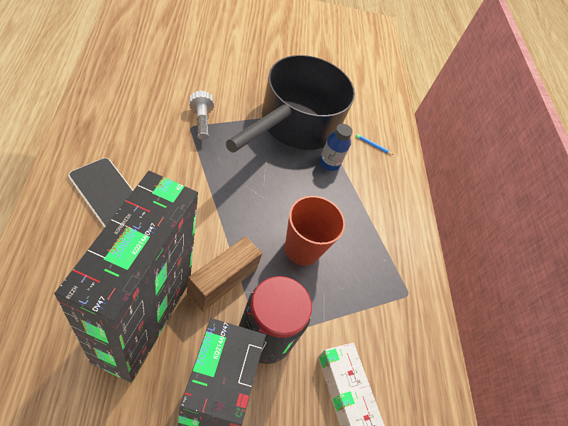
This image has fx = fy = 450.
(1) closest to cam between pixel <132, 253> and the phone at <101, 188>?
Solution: pixel <132, 253>
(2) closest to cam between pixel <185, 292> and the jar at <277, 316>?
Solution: jar at <277, 316>
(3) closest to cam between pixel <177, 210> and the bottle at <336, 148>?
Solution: pixel <177, 210>
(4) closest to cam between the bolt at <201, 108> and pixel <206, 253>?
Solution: pixel <206, 253>
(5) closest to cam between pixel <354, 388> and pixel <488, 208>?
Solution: pixel <354, 388>
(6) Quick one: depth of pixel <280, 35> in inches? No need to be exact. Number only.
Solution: 43
